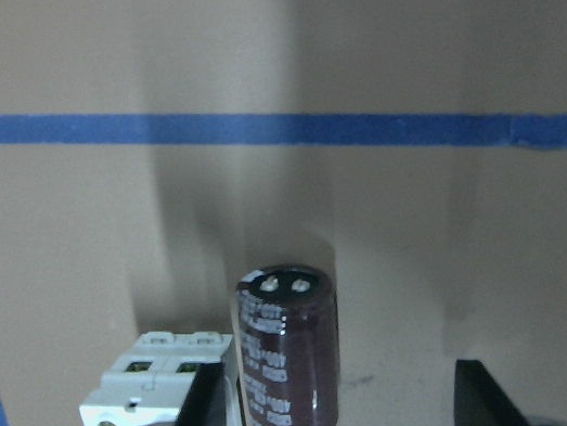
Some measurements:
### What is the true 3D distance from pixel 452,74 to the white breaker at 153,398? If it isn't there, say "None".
The vector from pixel 452,74 to the white breaker at 153,398 has a length of 136 mm.

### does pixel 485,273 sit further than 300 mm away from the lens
No

